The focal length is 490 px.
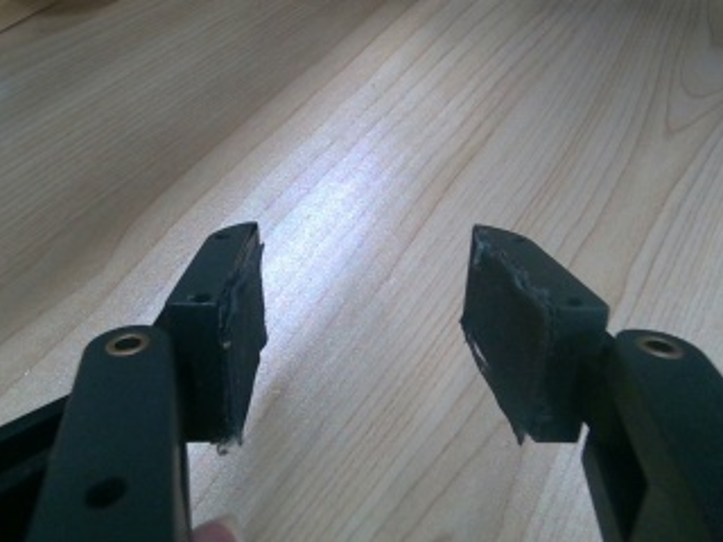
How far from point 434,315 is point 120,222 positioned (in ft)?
0.336

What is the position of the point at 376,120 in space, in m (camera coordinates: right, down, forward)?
(0.005, -0.057, 0.186)

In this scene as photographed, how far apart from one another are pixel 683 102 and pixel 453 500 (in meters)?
0.194

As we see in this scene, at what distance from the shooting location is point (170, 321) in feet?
0.244

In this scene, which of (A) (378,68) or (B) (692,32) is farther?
(B) (692,32)

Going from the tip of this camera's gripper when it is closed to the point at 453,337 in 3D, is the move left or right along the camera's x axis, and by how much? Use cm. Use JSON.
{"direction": "right", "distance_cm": 2.9}

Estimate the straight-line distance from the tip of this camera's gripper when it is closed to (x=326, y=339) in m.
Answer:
0.044

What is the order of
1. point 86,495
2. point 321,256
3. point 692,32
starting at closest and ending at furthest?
point 86,495 → point 321,256 → point 692,32

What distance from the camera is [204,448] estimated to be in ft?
0.411

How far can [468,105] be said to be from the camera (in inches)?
7.75

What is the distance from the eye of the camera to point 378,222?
165 mm

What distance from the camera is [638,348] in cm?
7.4

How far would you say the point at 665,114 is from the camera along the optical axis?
0.691 ft

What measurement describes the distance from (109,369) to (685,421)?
74 millimetres

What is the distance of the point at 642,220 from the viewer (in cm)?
18.2

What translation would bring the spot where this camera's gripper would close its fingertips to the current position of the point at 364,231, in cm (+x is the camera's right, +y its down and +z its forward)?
(0.2, -0.8, 5.5)

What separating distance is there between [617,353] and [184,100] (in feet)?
0.538

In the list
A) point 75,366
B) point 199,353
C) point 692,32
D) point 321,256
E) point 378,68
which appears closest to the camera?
point 199,353

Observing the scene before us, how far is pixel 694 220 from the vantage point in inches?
7.32

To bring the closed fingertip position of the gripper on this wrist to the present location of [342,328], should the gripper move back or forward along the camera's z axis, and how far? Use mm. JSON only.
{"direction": "forward", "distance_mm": 38}

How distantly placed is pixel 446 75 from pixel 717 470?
0.181 m

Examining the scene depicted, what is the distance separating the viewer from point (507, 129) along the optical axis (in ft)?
0.634

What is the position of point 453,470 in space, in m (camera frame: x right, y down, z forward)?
(0.024, 0.053, 0.132)

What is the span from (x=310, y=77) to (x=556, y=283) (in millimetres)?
143

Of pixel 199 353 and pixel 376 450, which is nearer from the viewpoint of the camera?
pixel 199 353

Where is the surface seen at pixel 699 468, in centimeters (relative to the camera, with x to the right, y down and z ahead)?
(3.6, 2.1, 5.4)
